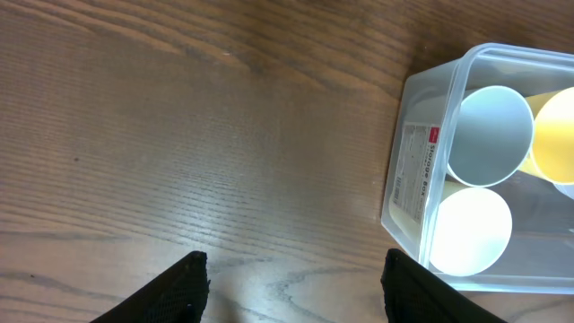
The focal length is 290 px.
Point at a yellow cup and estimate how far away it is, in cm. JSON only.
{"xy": [549, 164], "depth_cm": 23.4}
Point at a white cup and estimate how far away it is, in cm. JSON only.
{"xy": [473, 229], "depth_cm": 23.1}
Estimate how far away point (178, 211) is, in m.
0.285
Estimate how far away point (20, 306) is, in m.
0.279
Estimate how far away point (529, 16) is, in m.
0.300
